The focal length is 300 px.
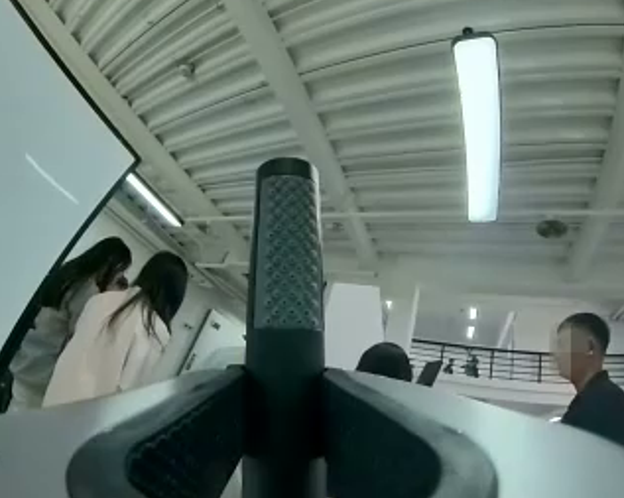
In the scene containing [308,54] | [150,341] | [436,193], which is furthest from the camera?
[436,193]

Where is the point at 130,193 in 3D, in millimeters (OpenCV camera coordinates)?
(-2538, -754, 3676)

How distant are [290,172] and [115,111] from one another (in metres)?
3.117

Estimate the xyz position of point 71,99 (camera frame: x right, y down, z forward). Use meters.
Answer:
(-0.695, -0.431, 0.642)

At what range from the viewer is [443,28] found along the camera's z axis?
120.2 cm

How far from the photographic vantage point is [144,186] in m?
2.731

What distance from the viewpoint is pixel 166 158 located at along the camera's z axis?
2712mm

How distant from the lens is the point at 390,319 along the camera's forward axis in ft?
9.202

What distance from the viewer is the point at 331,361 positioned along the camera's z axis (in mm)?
3151

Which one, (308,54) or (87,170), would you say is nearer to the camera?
(87,170)

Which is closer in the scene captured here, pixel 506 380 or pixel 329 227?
pixel 329 227

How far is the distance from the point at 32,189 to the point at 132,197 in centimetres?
370.3

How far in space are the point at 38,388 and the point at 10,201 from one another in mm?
788

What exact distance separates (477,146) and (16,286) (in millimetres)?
1951

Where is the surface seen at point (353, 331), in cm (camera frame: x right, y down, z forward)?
(45.9, 91.0, 323.5)

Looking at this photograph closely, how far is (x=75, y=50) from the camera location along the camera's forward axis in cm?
175.0

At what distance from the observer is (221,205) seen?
3.272m

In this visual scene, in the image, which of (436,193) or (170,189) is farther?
(170,189)

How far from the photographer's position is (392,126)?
182.2 centimetres

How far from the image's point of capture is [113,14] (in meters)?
1.500

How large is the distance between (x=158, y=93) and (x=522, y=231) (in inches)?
127.94

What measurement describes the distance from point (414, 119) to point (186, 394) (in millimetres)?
1970

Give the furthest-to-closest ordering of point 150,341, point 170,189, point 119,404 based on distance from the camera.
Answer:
point 170,189, point 150,341, point 119,404
